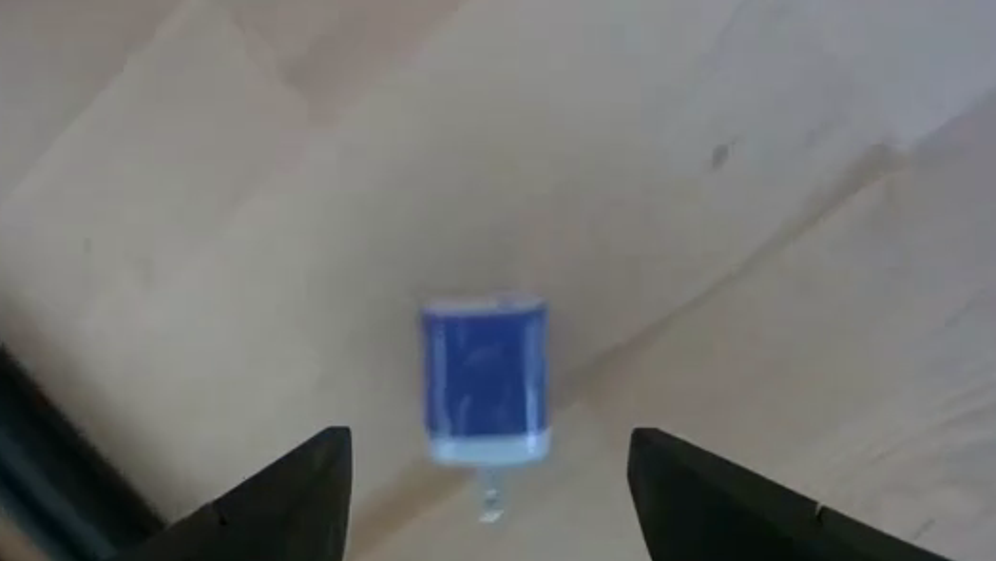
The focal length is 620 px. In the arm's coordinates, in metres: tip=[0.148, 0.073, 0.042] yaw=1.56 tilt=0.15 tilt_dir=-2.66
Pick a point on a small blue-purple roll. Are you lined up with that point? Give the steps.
Small blue-purple roll: at (485, 333)
Spot straight below the gripper: (488, 405)
Offset right in the picture: about 0.000 m
Offset up in the picture: about 0.016 m
Picture right, in the arm's axes = (cos(yaw), sin(yaw)) = (cos(1.56), sin(1.56)) = (0.011, 1.000)
Picture up, in the arm's axes = (-sin(yaw), cos(yaw)) = (-1.000, 0.011)
Move = offset right * picture right + offset up * picture up = 0.000 * (0.011, 1.000) + 0.016 * (-1.000, 0.011) = (-0.016, 0.000) m
Target = tip + move = (0.148, 0.073) + (-0.016, 0.000) = (0.132, 0.073) m
Length of the move = sqrt((-0.016)^2 + 0.000^2) = 0.016 m
Lined up (within 0.02 m)? 0.016 < 0.02, so yes
